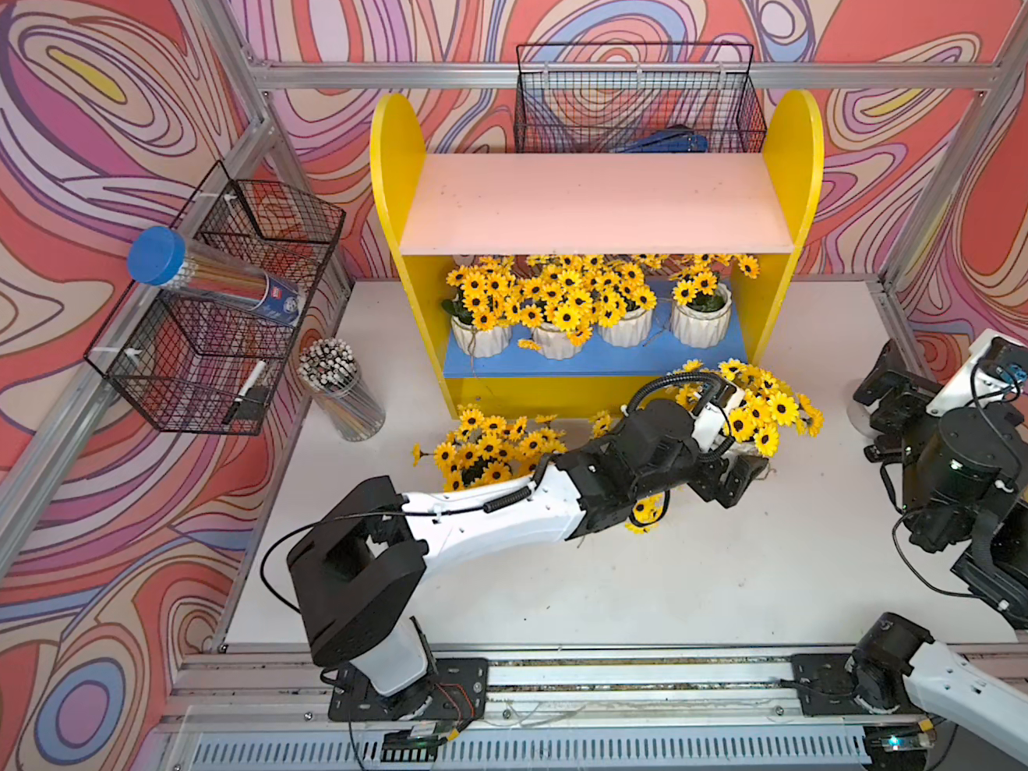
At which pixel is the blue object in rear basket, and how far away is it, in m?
(678, 139), 0.904 m
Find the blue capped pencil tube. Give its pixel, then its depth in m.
(160, 256), 0.634 m
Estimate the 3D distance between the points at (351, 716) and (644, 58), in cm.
102.6
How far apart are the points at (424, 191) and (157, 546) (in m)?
0.57
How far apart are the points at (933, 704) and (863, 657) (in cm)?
7.8
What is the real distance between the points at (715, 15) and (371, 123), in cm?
55.4
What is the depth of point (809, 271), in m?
1.27
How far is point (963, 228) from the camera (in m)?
1.04
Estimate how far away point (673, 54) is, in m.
0.92
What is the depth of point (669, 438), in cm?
58.5
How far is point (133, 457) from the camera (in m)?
0.70
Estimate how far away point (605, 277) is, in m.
0.84
